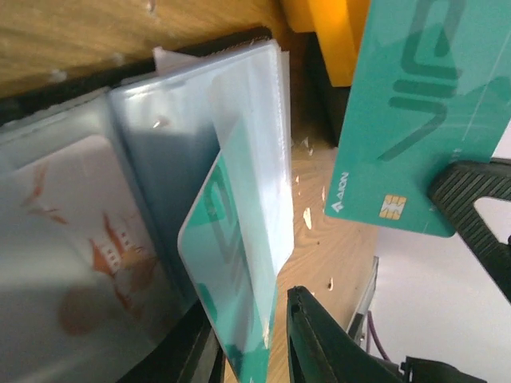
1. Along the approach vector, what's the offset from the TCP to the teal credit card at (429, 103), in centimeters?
Roughly 3.9cm ahead of the tips.
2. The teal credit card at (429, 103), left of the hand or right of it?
Right.
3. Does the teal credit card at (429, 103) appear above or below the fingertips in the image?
In the image, the teal credit card at (429, 103) is above the fingertips.
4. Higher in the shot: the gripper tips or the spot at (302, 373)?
The gripper tips are higher in the shot.
